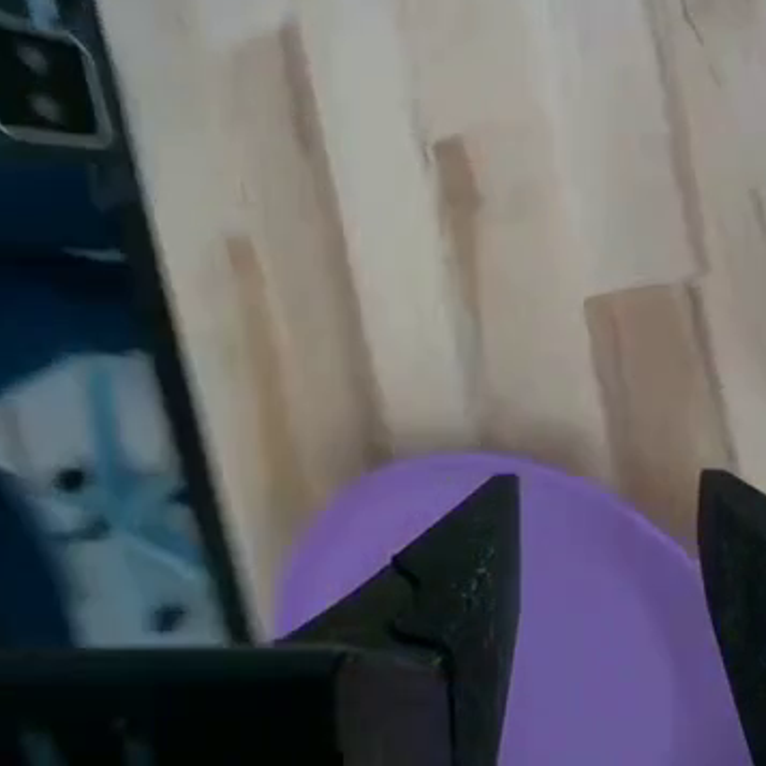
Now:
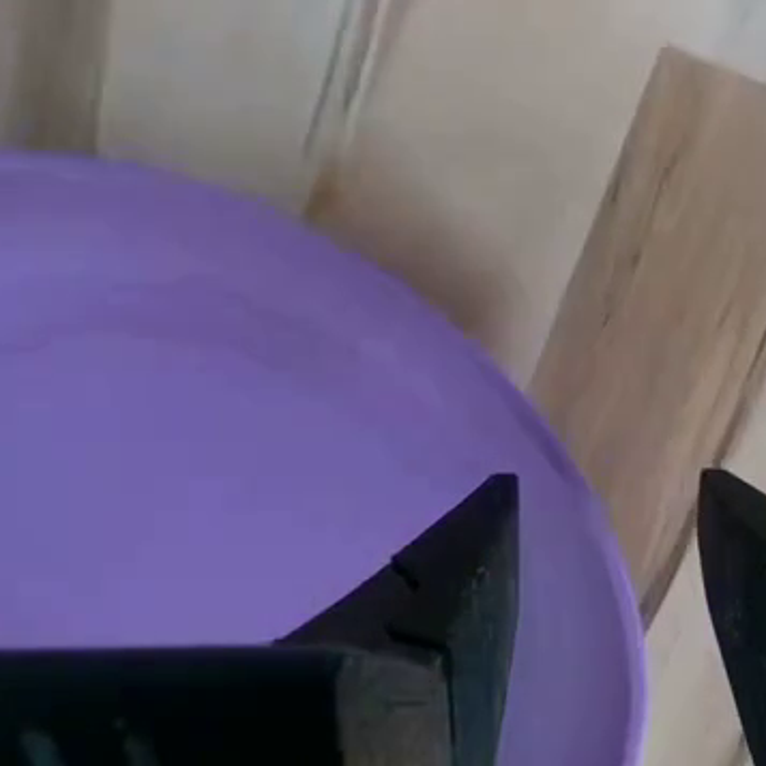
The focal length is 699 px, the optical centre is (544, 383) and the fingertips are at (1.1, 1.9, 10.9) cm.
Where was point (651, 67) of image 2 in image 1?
[583, 310]
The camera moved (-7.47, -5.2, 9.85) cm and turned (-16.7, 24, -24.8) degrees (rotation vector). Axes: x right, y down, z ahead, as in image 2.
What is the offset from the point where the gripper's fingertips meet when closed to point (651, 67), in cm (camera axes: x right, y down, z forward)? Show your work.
Same point in image 1: (583, 310)
Lens distortion: small
Without the rotation = (583, 310) rotated by (16.7, -24, 24.8) degrees = (359, 42)
Parallax in x = 359 - 651 = -292 px
Pixels from centre = 359 - 544 = -185 px
Depth = (focal length * move right - pixels from centre * move ahead) / parallax = (699 * (-7.47) - (-185) * 9.85) / (-292) = (-5221.53 - (-1822.25)) / (-292) = -3399.28 / (-292) = 11.6 cm
Right of the camera = (x - centre x) * depth / focal length = (651 - 544) * 11.6 / 699 = 1.8 cm
Down from the camera = (y - centre y) * depth / focal length = (67 - 383) * 11.6 / 699 = -5.2 cm
From the fingertips = (right, down, depth) - fingertips = (1.8, -5.2, 11.6) - (1.1, 1.9, 10.9) = (0.7, -7.1, 0.7) cm
If I closed now, would that point be between the fingertips? no
